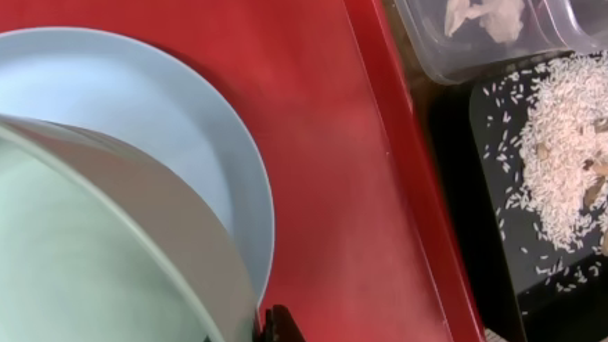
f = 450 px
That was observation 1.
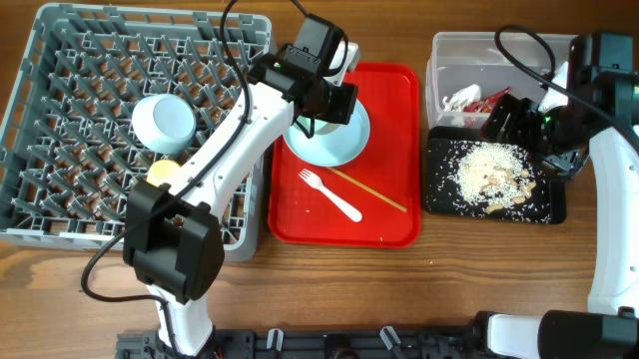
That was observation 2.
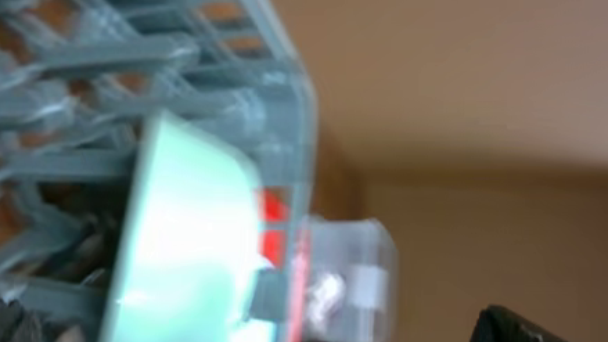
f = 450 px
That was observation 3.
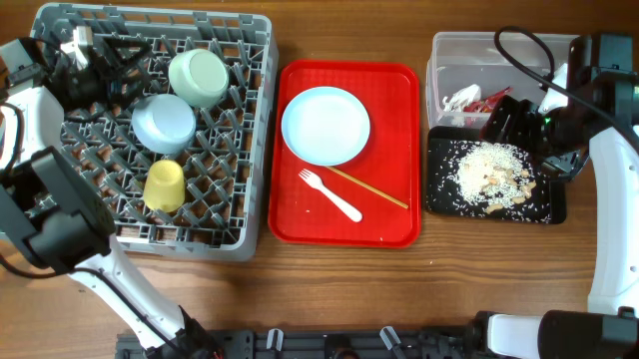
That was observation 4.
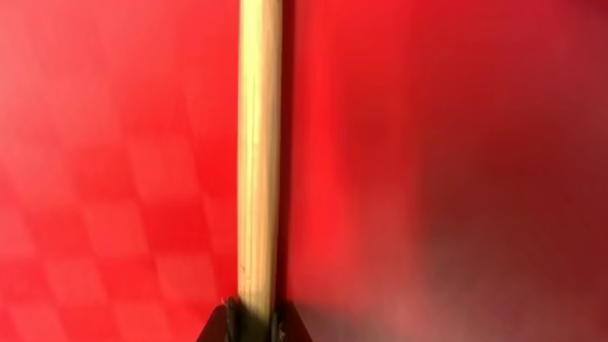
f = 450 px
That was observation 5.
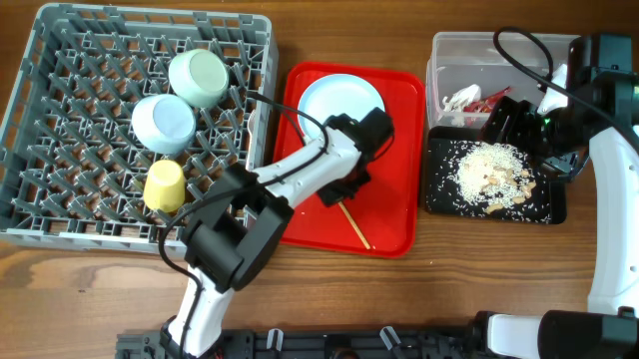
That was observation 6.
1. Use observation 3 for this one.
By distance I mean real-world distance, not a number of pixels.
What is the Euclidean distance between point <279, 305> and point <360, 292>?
0.350 m
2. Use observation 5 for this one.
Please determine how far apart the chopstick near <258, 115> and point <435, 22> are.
0.033 m
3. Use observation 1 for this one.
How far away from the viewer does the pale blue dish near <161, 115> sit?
0.224 m
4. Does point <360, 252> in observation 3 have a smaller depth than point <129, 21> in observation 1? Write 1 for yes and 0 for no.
0
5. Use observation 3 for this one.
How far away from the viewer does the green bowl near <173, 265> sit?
0.148 m
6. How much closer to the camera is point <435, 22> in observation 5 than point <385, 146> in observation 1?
0.207 m
